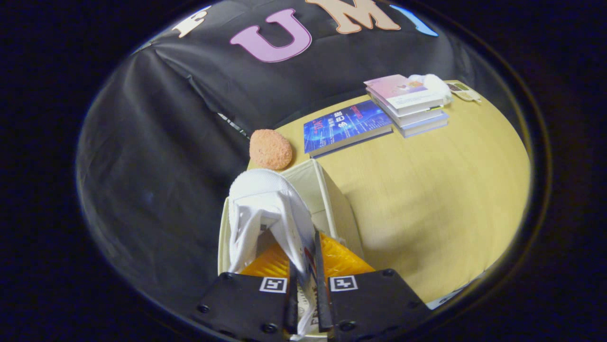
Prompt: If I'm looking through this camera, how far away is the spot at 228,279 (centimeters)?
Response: The camera is 6.1 cm from the spot at 228,279.

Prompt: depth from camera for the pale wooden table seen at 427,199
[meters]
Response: The camera is 0.243 m from the pale wooden table seen at 427,199.

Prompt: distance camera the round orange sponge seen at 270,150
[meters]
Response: Maybe 0.463 m.

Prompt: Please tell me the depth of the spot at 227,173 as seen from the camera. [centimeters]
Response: It's roughly 70.8 cm from the lens.

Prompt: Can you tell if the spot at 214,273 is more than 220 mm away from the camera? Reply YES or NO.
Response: YES

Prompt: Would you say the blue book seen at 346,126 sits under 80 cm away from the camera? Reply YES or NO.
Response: YES

